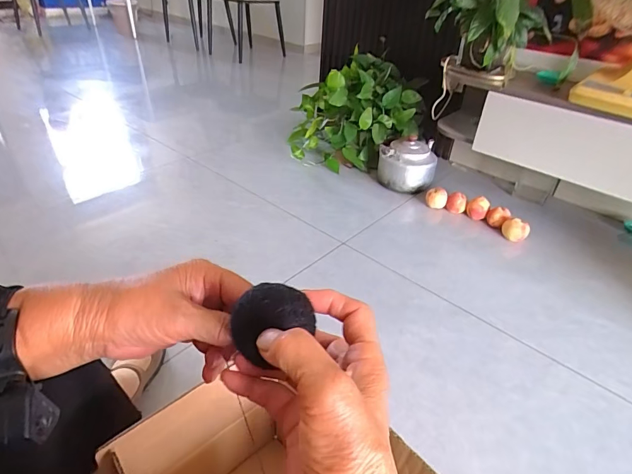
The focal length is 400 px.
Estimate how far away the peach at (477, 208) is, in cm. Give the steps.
Edges: (465, 208), (489, 208)
True size ≈ 7.9 cm
Size in pixels = 489 - 465 = 24 px
Depth = focal length × true size / size in pixels = 400 × 7.9 / 24 = 131.7 cm
